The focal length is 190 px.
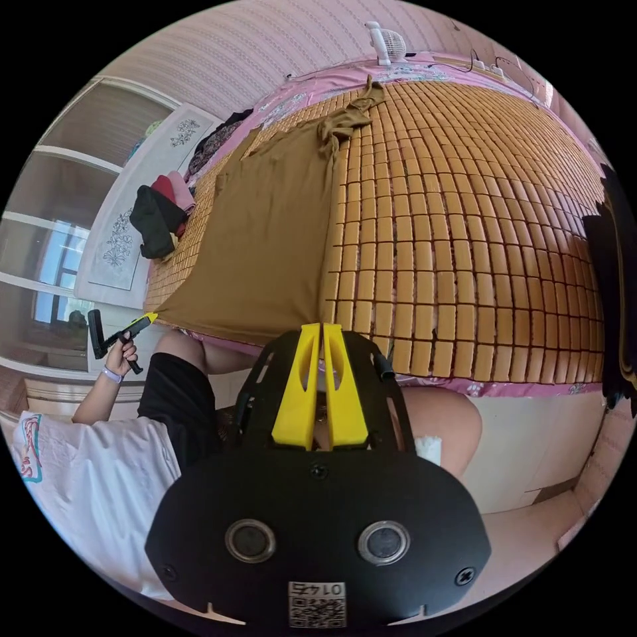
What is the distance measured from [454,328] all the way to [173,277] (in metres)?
0.845

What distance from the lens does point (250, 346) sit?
1.059 ft

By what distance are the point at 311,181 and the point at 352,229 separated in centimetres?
15.7

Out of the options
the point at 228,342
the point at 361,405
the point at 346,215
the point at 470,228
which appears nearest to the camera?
the point at 361,405

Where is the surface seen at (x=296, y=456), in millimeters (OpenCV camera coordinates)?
(-7, 39, 48)

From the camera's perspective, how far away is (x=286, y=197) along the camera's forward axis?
319 mm

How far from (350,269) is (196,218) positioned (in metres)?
0.687

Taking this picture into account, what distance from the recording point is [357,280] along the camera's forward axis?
236 mm

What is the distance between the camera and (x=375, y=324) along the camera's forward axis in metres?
0.219

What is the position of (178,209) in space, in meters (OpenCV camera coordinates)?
(-0.578, -0.473, 0.540)

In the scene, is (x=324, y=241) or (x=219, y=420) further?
(x=219, y=420)

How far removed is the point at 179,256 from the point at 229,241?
1.262 feet

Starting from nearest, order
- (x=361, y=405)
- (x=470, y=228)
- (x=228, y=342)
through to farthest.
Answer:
(x=361, y=405) < (x=470, y=228) < (x=228, y=342)

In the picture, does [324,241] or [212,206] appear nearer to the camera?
[324,241]

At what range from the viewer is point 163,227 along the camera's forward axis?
20.94 inches

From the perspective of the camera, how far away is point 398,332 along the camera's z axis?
0.671 feet

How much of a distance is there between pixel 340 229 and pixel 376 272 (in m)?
0.089

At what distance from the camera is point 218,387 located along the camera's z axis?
1.143 meters

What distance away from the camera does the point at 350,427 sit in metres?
0.061

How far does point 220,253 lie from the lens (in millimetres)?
400

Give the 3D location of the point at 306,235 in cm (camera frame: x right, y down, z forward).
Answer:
(-2.1, -14.3, 27.9)

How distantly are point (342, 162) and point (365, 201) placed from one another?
4.63 inches
